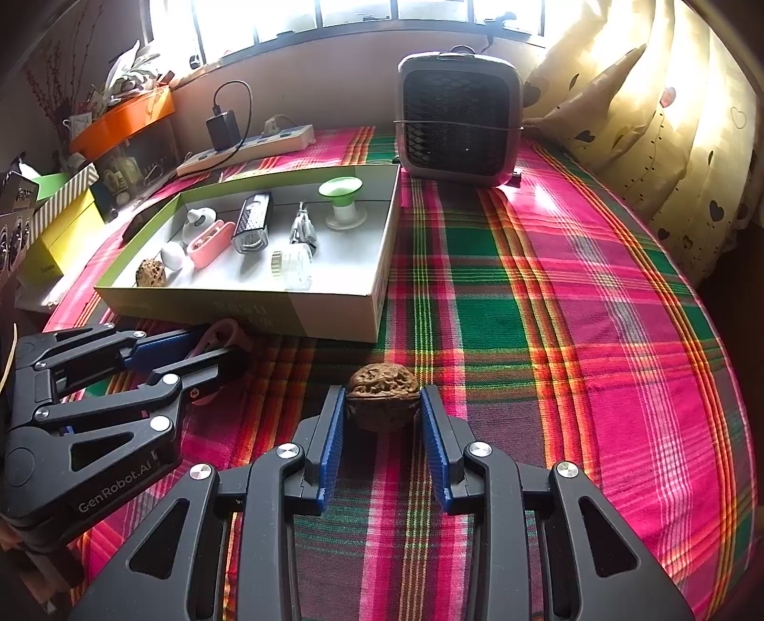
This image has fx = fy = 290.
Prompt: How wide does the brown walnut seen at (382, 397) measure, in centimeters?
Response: 2.8

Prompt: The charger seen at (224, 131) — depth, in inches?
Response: 14.2

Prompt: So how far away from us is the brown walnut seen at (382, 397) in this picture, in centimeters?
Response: 10.5

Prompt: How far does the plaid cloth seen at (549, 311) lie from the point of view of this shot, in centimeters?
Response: 15.3

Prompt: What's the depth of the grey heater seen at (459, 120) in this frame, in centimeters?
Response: 20.0

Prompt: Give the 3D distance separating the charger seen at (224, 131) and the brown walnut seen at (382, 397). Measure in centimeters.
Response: 49.8

